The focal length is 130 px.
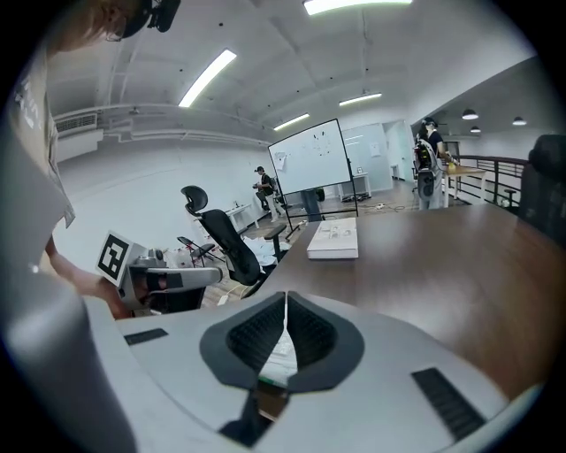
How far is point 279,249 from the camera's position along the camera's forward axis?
1.115 metres

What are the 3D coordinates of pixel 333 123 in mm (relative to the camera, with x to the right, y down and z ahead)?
(623, -1410, 1484)

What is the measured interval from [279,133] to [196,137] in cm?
313.7

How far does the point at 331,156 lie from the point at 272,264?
163.8cm

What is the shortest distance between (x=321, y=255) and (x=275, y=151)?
214.2cm

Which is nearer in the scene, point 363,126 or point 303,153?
point 303,153

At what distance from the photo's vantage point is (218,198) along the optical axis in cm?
329.9

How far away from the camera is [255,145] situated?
453.8 cm

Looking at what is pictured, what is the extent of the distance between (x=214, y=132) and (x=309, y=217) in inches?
122.66

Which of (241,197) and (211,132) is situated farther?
(241,197)

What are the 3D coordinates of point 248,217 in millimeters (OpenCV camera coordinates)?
(-1250, -337, 4203)

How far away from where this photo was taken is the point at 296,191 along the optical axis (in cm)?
222.8

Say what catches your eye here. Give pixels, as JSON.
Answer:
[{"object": "pack", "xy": [279, 358]}]

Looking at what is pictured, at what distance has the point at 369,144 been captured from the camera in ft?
11.466

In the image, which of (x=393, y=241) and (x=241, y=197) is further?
(x=241, y=197)

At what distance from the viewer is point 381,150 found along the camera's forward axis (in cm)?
341.1

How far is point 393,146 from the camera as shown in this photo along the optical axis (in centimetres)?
356.1

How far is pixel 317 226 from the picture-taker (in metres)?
0.740
